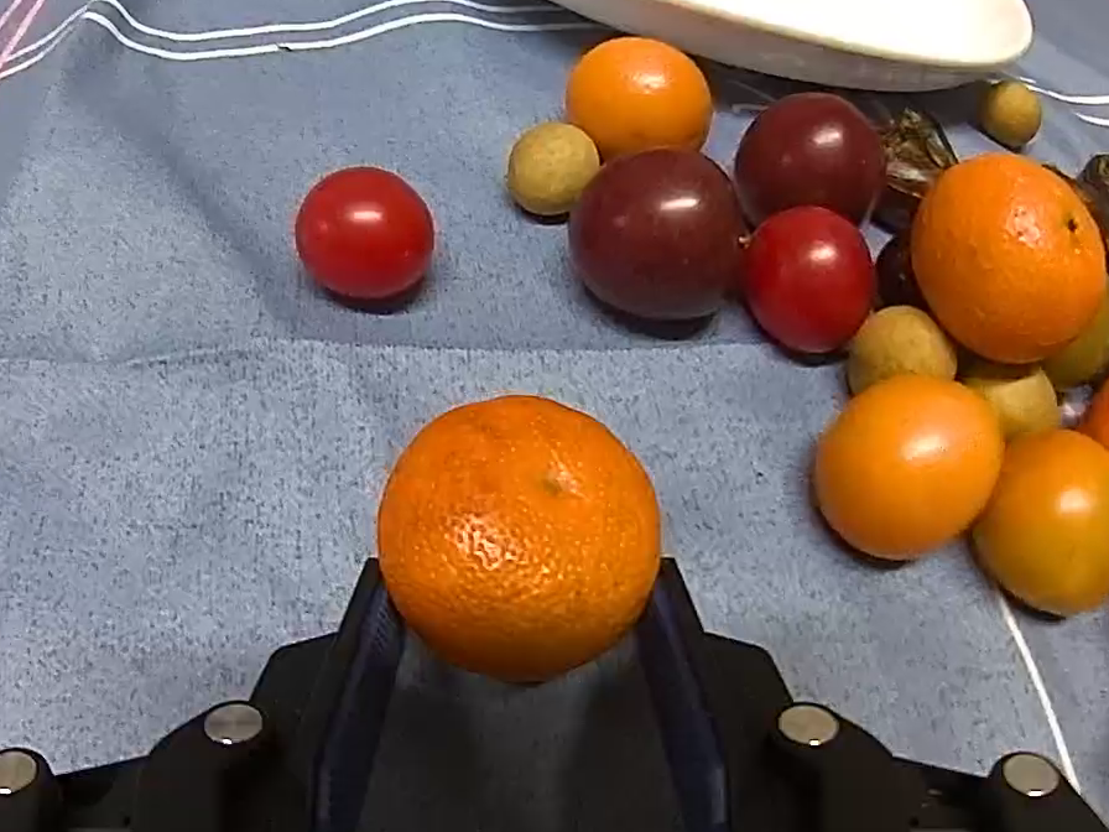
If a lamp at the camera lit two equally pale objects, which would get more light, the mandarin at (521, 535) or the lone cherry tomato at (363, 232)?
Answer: the mandarin
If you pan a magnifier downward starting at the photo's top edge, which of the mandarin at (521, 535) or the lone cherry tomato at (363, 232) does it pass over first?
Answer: the lone cherry tomato
